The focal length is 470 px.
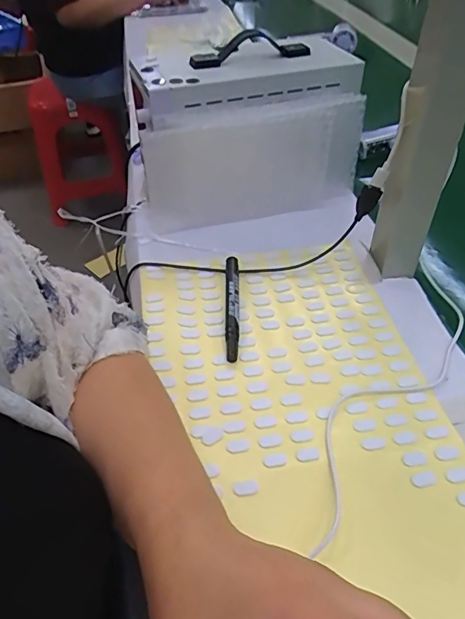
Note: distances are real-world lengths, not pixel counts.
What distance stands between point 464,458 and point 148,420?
0.233 m

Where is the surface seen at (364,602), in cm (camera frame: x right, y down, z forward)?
(5.1, 11.4, 18.4)

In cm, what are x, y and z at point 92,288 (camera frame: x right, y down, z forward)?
(-11.4, -1.7, 38.8)

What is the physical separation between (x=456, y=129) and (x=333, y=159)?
0.616ft

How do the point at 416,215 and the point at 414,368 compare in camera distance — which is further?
the point at 416,215

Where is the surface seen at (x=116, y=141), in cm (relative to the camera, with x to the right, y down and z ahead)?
(-44.4, -64.0, 180.4)

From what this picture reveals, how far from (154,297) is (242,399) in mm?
152

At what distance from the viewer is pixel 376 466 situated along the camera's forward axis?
350 mm

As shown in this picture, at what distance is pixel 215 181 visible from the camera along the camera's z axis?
564 millimetres

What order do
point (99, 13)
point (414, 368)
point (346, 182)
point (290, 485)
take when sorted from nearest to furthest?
point (290, 485)
point (414, 368)
point (346, 182)
point (99, 13)

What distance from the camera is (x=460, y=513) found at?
1.062 ft

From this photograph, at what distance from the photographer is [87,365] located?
13.29 inches

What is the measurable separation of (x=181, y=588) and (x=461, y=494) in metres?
0.222

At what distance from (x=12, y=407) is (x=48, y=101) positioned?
1757 mm

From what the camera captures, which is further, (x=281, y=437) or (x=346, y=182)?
(x=346, y=182)

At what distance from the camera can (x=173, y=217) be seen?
0.575 m

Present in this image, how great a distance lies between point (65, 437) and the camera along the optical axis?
0.285 metres

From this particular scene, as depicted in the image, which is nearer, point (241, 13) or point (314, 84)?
point (314, 84)

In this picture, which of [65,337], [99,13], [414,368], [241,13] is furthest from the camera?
[241,13]

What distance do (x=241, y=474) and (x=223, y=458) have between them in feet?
0.061

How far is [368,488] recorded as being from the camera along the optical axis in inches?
13.32

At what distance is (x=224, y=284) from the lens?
0.498 m

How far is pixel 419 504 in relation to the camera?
0.329 m
